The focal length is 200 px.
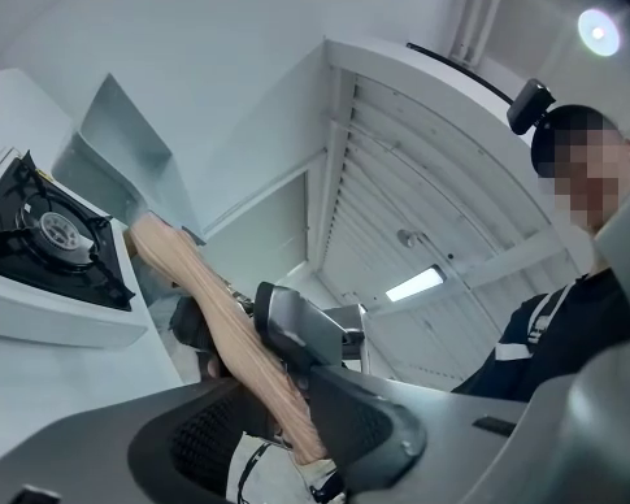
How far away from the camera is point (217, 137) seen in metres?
1.143

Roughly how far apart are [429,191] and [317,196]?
1561 mm

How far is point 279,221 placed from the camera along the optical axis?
288.8 cm

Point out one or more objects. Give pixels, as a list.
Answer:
- pan [120, 144]
- handle [224, 320]

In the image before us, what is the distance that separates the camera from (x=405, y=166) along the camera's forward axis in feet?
5.679

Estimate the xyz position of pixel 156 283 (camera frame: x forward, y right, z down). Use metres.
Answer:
(1.062, -1.076, 0.200)

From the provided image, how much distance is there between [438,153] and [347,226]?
195.0 centimetres

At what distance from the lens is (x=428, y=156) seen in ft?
4.919

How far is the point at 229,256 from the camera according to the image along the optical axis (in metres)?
2.571

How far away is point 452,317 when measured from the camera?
7.696ft

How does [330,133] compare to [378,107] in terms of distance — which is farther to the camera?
[330,133]

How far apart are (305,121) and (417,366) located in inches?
206.69

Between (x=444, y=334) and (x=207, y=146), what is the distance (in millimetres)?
3668

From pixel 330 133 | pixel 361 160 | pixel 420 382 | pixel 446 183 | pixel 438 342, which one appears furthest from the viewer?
pixel 420 382

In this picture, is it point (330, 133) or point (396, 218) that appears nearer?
point (330, 133)

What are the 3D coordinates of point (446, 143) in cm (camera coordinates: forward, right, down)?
(130.5, 100.2, -82.0)

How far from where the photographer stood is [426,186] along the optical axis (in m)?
1.685

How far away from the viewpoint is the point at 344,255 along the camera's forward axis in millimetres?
4085
